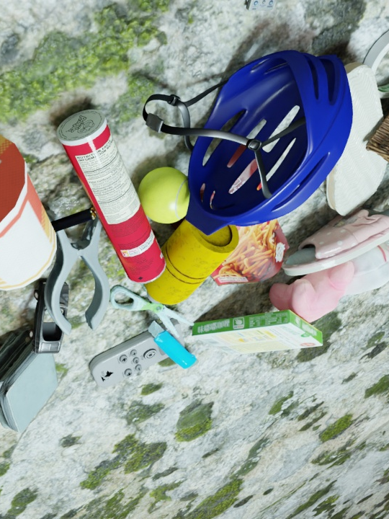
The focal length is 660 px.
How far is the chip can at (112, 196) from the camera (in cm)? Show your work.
Edges: (74, 114), (156, 278)
Actual size across the line of sight: about 20.3 cm
Apparent size = sqrt((156 - 74)^2 + (278 - 114)^2) = 183 px
Distance from the camera = focal length * actual size / apparent size = 660 * 20.3 / 183 = 73.2 cm
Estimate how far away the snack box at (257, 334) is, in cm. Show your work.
Edges: (193, 339), (315, 327)
Actual size across the line of sight: about 19.4 cm
Apparent size = sqrt((315 - 193)^2 + (339 - 327)^2) = 123 px
Distance from the camera = focal length * actual size / apparent size = 660 * 19.4 / 123 = 104.1 cm
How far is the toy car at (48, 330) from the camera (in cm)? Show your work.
Edges: (45, 279), (40, 353)
Actual size across the line of sight: about 9.2 cm
Apparent size = sqrt((45 - 40)^2 + (353 - 279)^2) = 74 px
Distance from the camera = focal length * actual size / apparent size = 660 * 9.2 / 74 = 82.1 cm
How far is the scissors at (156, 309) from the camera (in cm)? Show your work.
Edges: (112, 288), (188, 327)
Actual size across the line of sight: about 12.3 cm
Apparent size = sqrt((188 - 112)^2 + (327 - 288)^2) = 85 px
Distance from the camera = focal length * actual size / apparent size = 660 * 12.3 / 85 = 95.5 cm
